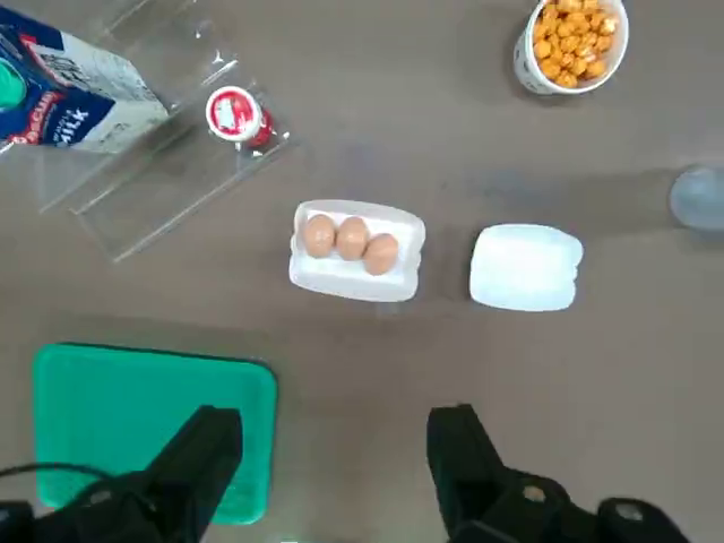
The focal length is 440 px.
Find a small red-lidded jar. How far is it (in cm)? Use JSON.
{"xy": [235, 114], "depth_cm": 45.3}
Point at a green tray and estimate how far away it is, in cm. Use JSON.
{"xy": [136, 417], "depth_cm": 63.7}
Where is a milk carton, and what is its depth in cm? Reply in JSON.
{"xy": [67, 91], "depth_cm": 33.2}
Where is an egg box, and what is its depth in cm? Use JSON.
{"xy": [356, 252], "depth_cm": 57.3}
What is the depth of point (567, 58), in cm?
49.2
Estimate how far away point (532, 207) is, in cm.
60.3
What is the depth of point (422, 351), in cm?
63.9
